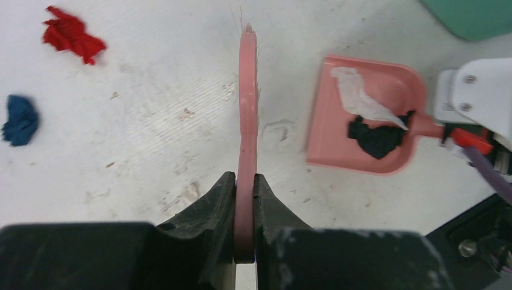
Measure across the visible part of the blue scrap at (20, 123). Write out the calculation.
Physical size ≈ 6.4 cm
Edges: (16, 146), (26, 96)
Size in pixels = √((26 − 16)² + (146 − 96)²) = 51 px
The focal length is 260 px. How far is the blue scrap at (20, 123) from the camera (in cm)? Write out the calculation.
Distance from the camera = focal length × physical size / size in pixels = 260 × 6.4 / 51 = 32.6 cm
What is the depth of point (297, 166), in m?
0.375
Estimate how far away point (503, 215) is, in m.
0.402
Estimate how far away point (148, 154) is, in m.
0.353
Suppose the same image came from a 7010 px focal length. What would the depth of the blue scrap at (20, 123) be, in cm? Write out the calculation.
Distance from the camera = focal length × physical size / size in pixels = 7010 × 6.4 / 51 = 879.7 cm
